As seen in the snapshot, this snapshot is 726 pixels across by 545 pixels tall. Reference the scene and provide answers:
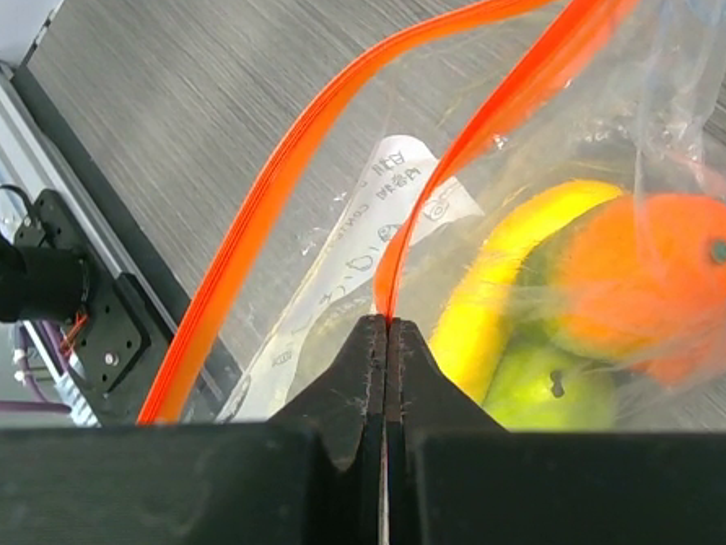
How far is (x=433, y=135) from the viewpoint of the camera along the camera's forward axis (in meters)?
0.404

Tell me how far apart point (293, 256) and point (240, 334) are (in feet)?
0.243

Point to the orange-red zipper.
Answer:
(533,64)

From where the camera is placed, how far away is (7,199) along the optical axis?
0.637 metres

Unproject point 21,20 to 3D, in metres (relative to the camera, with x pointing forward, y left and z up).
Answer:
(0.687, 0.361, 0.268)

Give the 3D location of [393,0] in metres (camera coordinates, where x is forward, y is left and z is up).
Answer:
(0.427, -0.021, 0.185)

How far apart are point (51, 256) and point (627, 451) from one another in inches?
22.31

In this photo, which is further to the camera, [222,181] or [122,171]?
[122,171]

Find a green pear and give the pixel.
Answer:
(546,383)

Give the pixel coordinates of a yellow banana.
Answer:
(528, 235)

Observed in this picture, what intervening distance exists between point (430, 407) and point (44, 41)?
0.680 metres

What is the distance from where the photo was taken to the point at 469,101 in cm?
39.0

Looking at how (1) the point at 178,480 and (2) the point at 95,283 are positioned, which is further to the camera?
(2) the point at 95,283

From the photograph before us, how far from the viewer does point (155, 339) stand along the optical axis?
1.698ft

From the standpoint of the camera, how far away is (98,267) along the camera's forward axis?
1.813 ft

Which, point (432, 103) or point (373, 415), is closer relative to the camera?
point (373, 415)

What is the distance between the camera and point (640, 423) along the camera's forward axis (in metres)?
0.326

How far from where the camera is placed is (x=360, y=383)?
0.101 metres

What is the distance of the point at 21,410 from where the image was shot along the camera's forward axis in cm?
60.7

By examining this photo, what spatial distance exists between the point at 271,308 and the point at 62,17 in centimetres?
38.9
